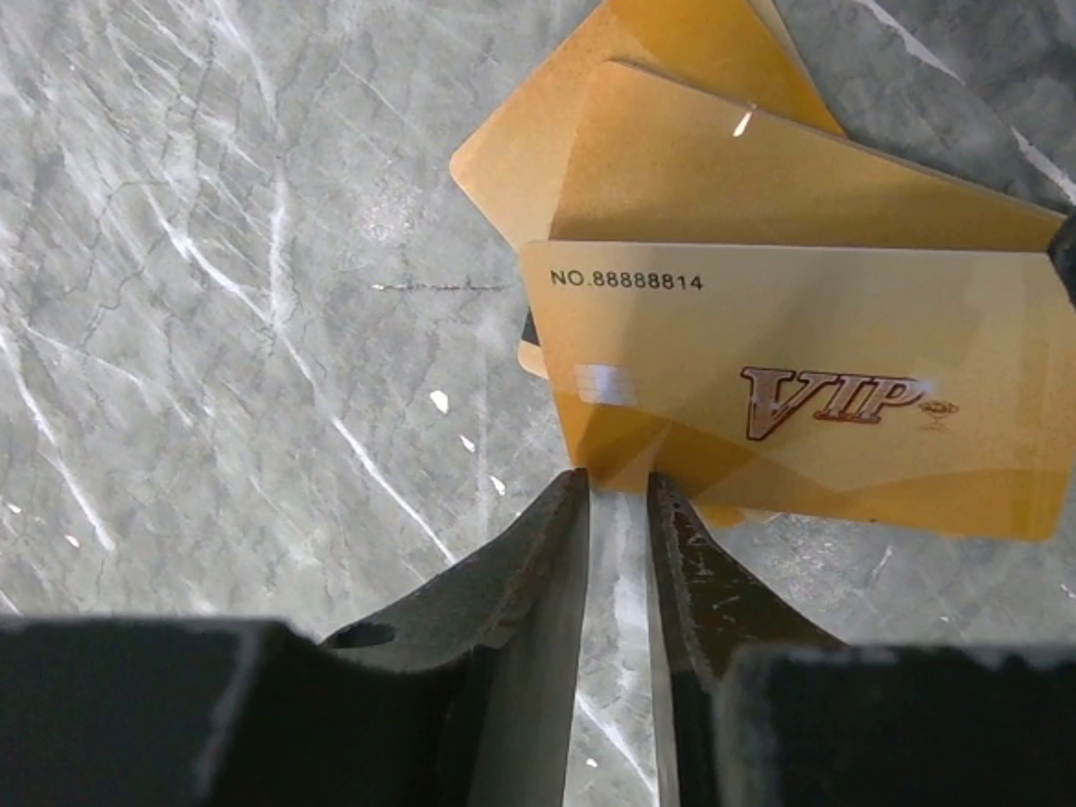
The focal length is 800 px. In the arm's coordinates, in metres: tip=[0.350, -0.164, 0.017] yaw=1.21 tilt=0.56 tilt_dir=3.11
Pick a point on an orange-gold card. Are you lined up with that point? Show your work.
Orange-gold card: at (855, 384)
Going straight down, the gripper lands at: (622, 482)
Error right in the image ≈ 0.042 m
Error up in the image ≈ 0.025 m
Image right, in the arm's axes = (cos(yaw), sin(yaw)) = (cos(1.21), sin(1.21)) = (0.353, 0.936)
Image up, in the arm's axes = (-sin(yaw), cos(yaw)) = (-0.936, 0.353)
Move = error right × image right + error up × image up = 0.042 × (0.353, 0.936) + 0.025 × (-0.936, 0.353) = (-0.009, 0.048) m
Target = tip + move = (0.350, -0.164) + (-0.009, 0.048) = (0.341, -0.116) m
Length of the move = √((-0.009)² + 0.048²) = 0.049 m
Lined up (within 0.02 m)? 0.049 ≥ 0.02, so no
